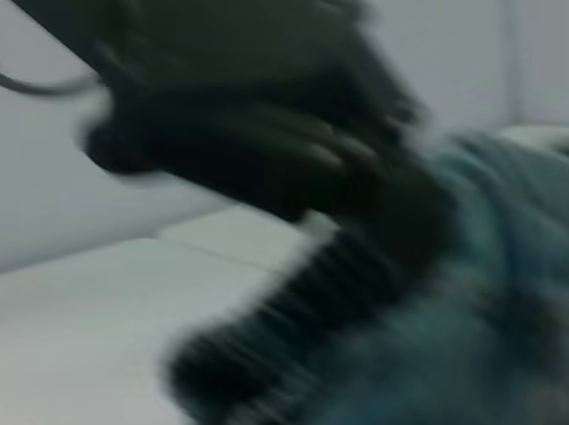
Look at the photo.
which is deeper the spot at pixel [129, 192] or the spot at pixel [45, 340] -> I think the spot at pixel [129, 192].
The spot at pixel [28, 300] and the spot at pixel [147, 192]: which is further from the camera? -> That's the spot at pixel [147, 192].
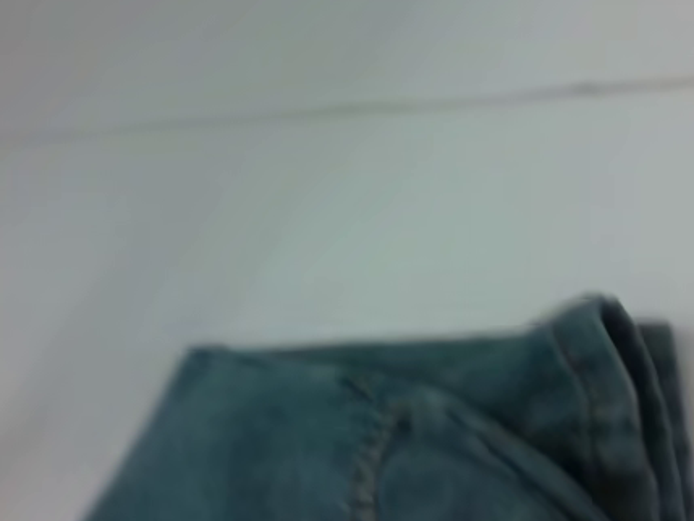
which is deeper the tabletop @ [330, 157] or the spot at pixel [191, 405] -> I think the tabletop @ [330, 157].
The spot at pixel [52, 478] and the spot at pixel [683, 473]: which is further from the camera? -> That's the spot at pixel [52, 478].
